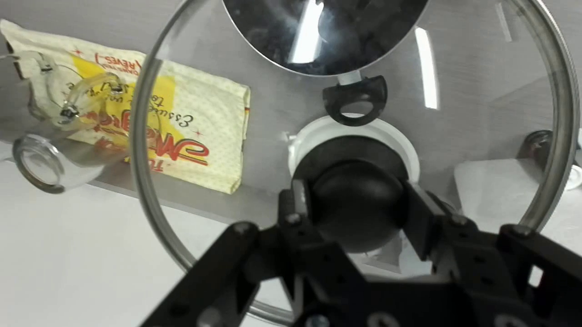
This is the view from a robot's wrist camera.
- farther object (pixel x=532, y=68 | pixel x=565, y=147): pixel x=532, y=68
